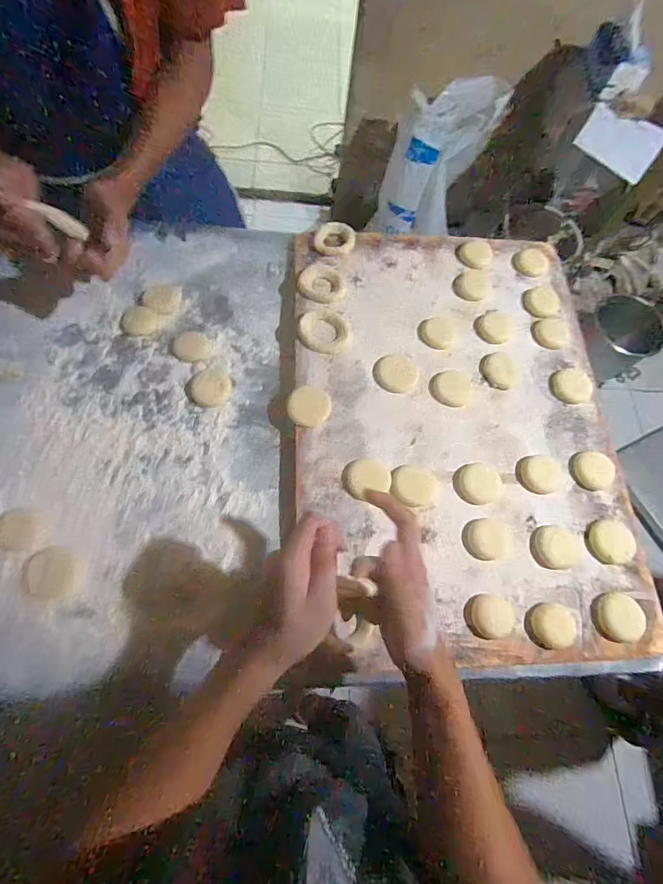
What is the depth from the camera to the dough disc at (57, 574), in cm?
46.3
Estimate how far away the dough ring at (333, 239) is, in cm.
64.5
